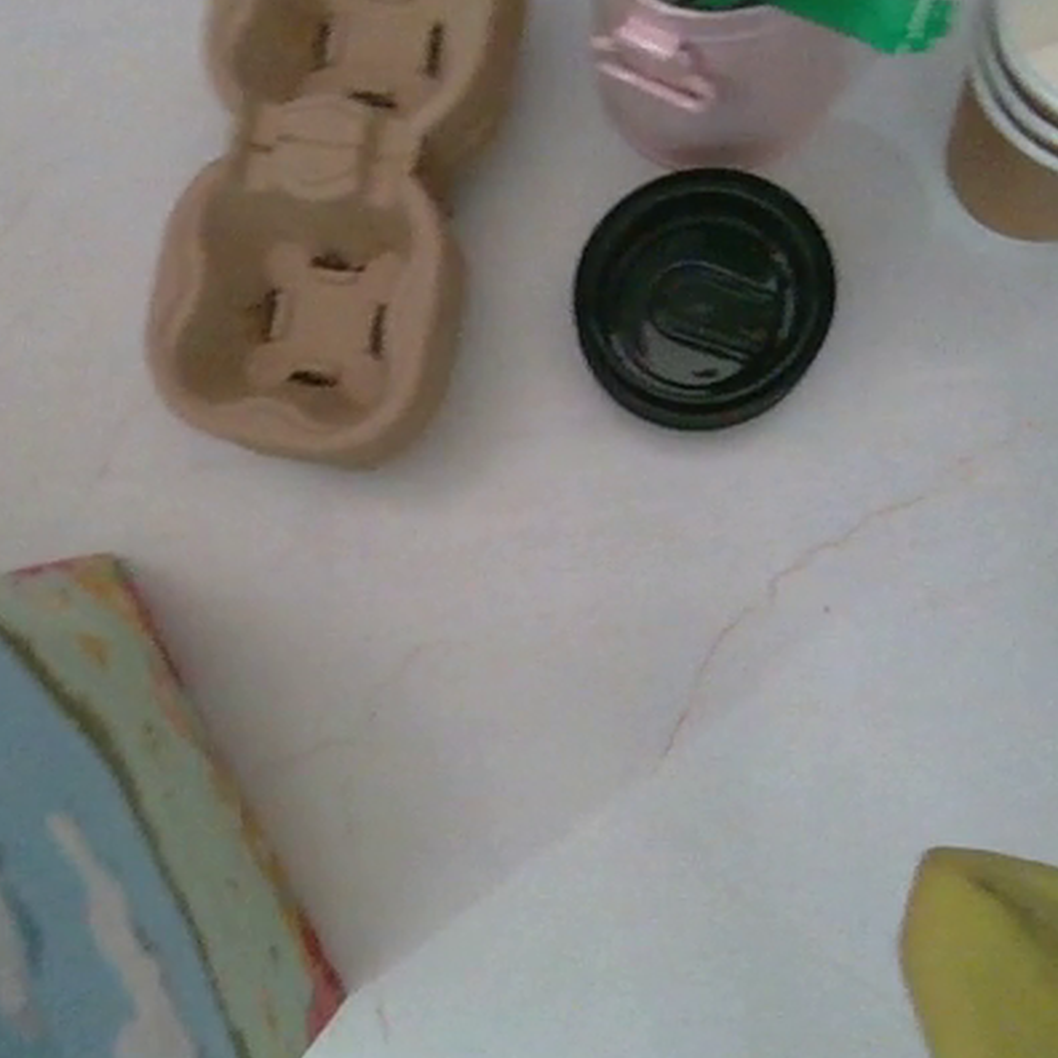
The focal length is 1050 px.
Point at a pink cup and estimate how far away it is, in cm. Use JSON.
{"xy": [706, 89], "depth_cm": 33.5}
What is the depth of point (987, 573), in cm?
37.5
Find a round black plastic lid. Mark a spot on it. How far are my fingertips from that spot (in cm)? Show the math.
Where the fingertips would meet: at (410, 893), depth ≈ 9.4 cm
Round black plastic lid: at (706, 276), depth ≈ 38.4 cm
Forward = object depth - fingertip depth = 38.4 - 9.4 = 29.0 cm
Right of the fingertips ≈ 11.3 cm
Down from the fingertips ≈ -12.2 cm
Straight-line distance = √(forward² + right² + down²) = √(29.0² + 11.3² + (-12.2)²) = 33.4 cm
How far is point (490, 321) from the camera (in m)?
0.431
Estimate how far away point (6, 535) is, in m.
0.479
